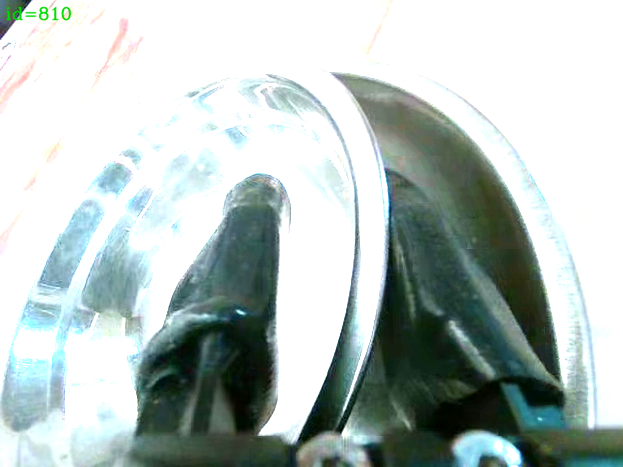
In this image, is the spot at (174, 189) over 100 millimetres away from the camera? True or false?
True
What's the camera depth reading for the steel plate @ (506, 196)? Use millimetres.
Close to 85 millimetres.
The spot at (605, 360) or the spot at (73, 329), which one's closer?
The spot at (605, 360) is closer to the camera.
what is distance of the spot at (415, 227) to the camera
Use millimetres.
I'd say 71 millimetres.
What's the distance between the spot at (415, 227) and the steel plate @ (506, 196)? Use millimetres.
approx 28 millimetres
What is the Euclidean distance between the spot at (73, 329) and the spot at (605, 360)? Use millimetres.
My estimate is 180 millimetres.
